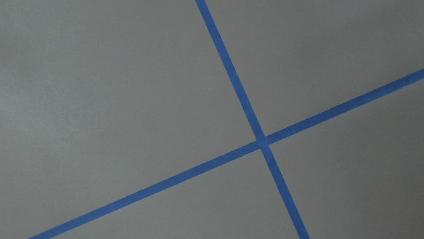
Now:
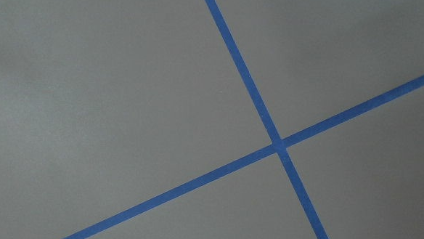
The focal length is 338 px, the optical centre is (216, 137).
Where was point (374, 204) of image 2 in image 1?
[350, 200]
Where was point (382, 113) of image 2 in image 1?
[361, 114]
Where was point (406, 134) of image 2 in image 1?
[384, 133]
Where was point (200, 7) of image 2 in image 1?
[190, 6]
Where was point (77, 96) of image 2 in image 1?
[70, 91]
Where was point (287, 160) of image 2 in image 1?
[270, 156]
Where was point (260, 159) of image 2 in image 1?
[244, 155]
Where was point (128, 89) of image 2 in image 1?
[119, 85]
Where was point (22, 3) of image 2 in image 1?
out of view
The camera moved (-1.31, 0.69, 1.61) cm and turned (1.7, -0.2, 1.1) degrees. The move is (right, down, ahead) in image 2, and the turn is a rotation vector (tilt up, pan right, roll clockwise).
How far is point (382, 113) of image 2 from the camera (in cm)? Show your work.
Same point in image 1: (361, 114)
Lens distortion: small
Without the rotation = (361, 114) rotated by (-1.7, 0.2, -1.1) degrees = (362, 121)
Disparity in x = 362 - 382 = -20 px
Pixels from centre = 362 - 216 = 146 px
Depth = (focal length × move right - pixels from centre × move ahead) / disparity = (338 × (-1.31) - 146 × 1.61) / (-20) = (-442.78 - 235.06) / (-20) = -677.84 / (-20) = 33.9 cm
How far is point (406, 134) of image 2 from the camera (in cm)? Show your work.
Same point in image 1: (384, 133)
Lens distortion: small
Without the rotation = (384, 133) rotated by (-1.7, 0.2, -1.1) degrees = (385, 140)
Disparity in x = 385 - 406 = -21 px
Pixels from centre = 385 - 216 = 169 px
Depth = (focal length × move right - pixels from centre × move ahead) / disparity = (338 × (-1.31) - 169 × 1.61) / (-21) = (-442.78 - 272.09) / (-21) = -714.87 / (-21) = 34.0 cm
